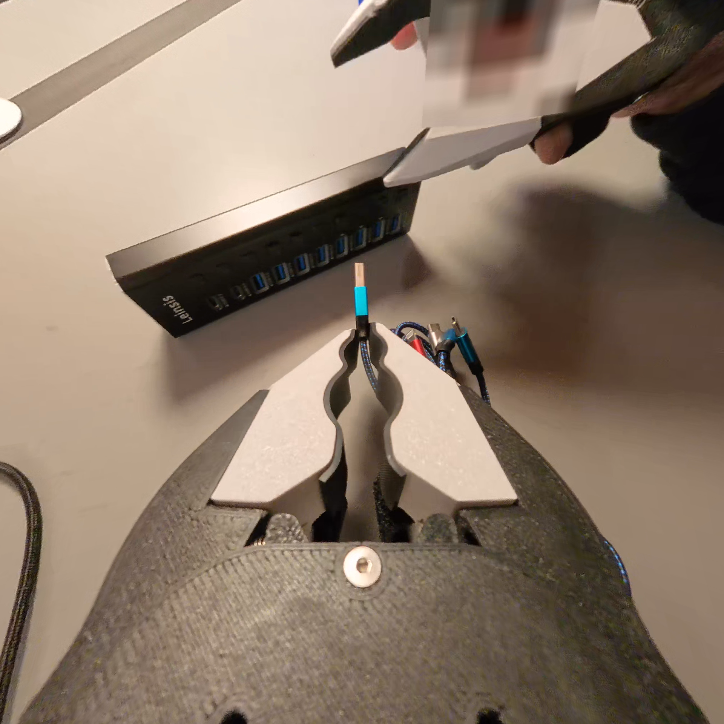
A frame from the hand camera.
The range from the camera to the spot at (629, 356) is 18.5 centimetres.
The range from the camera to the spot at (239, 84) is 27.9 centimetres.
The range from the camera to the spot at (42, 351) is 16.9 centimetres.
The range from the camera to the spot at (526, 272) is 20.8 centimetres.
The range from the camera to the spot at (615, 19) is 10.9 centimetres.
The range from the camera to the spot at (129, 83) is 27.1 centimetres.
